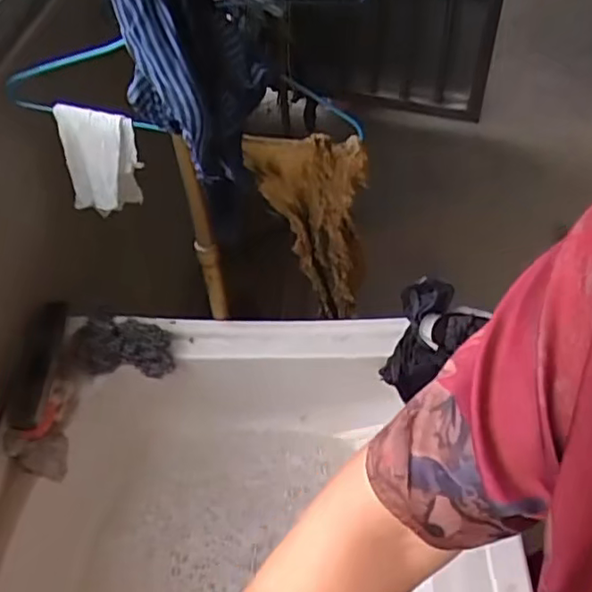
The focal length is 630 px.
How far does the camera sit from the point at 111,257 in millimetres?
1094

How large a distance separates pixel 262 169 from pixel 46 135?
0.336 m

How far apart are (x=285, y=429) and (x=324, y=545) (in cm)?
52.4

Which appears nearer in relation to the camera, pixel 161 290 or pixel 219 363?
pixel 219 363

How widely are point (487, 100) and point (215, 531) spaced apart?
2317 millimetres

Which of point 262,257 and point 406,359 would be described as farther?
point 262,257

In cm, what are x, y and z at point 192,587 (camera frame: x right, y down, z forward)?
(-12.6, 35.4, 76.6)

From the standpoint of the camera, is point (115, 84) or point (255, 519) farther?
point (255, 519)

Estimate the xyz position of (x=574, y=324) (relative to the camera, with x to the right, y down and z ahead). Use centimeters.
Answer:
(11.5, 1.2, 25.7)

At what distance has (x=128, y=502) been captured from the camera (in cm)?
79.7

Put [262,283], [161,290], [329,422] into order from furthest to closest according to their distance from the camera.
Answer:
[262,283] → [161,290] → [329,422]

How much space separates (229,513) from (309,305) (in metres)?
0.665

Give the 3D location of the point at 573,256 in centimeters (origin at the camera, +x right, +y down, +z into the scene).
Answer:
(11.5, -1.6, 25.9)

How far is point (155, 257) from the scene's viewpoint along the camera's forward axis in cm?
111.8

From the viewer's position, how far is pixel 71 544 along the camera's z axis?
0.742m

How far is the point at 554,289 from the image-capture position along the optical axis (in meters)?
0.263

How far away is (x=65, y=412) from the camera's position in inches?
30.60

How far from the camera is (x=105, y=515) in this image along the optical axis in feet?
2.557

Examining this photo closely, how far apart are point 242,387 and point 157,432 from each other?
127 millimetres

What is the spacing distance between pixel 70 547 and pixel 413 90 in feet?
7.104

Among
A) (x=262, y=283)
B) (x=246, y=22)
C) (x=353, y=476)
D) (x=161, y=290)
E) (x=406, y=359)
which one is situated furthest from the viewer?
(x=246, y=22)

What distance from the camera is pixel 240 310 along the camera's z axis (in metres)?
1.382

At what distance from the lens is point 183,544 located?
0.794m
